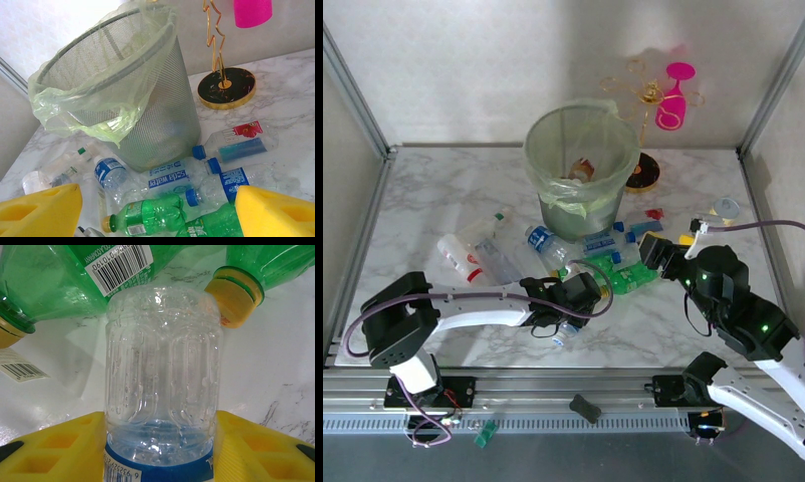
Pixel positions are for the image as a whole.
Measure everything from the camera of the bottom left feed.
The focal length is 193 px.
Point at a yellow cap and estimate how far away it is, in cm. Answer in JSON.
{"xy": [234, 299], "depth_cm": 10.3}
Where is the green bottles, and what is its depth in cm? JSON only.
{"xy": [44, 284], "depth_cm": 8.5}
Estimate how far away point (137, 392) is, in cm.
8.2
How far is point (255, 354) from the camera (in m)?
0.143
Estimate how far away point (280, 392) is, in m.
0.144
